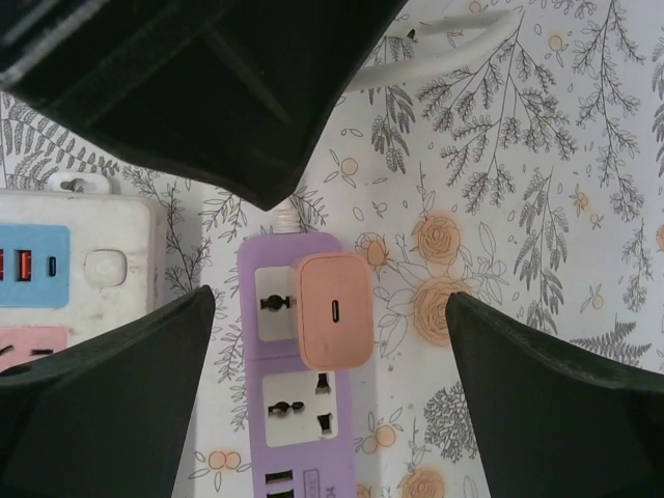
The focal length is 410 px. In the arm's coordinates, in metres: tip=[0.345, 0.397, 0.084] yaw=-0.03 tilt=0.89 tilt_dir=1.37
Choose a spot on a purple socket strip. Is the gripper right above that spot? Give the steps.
Purple socket strip: pixel (322, 466)
Where the gripper would land: (329, 299)
Error right in the picture ≈ 0.007 m
Error up in the picture ≈ -0.084 m
Picture right, in the arm's axes = (cos(yaw), sin(yaw)) = (cos(-0.03), sin(-0.03)) = (1.000, -0.030)
Picture up, in the arm's axes = (-sin(yaw), cos(yaw)) = (0.030, 1.000)
Move = error right × picture right + error up × picture up = 0.007 × (1.000, -0.030) + (-0.084) × (0.030, 1.000) = (0.004, -0.084) m
Goal = tip + move = (0.345, 0.397) + (0.004, -0.084) = (0.349, 0.313) m
Distance to move = √(0.004² + (-0.084)²) = 0.084 m
Lined up (within 0.02 m)? 0.084 ≥ 0.02, so no
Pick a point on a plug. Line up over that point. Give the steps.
Plug: pixel (24, 344)
Where the gripper would land: (329, 299)
Error right in the picture ≈ -0.118 m
Error up in the picture ≈ -0.022 m
Picture right, in the arm's axes = (cos(yaw), sin(yaw)) = (cos(-0.03), sin(-0.03)) = (1.000, -0.030)
Picture up, in the arm's axes = (-sin(yaw), cos(yaw)) = (0.030, 1.000)
Move = error right × picture right + error up × picture up = -0.118 × (1.000, -0.030) + (-0.022) × (0.030, 1.000) = (-0.119, -0.018) m
Goal = tip + move = (0.345, 0.397) + (-0.119, -0.018) = (0.226, 0.379) m
Distance to move = √((-0.119)² + (-0.018)²) = 0.120 m
Lined up before moving (within 0.02 m)? 0.120 ≥ 0.02, so no
